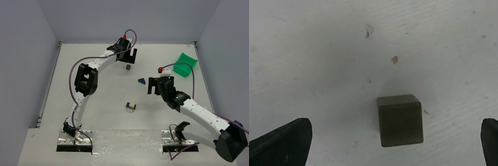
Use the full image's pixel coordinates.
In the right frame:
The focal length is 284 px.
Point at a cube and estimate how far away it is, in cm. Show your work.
Position in the image: (400, 121)
Edge pixels: (379, 122), (421, 118)
Span in the image = sqrt((421 - 379)^2 + (122 - 118)^2) = 42 px
Real span: about 2.9 cm
Distance = focal length * real span / span in the image = 284 * 2.9 / 42 = 19.6 cm
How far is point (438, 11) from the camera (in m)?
0.210
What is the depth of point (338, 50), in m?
0.204
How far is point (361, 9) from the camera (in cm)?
20.1
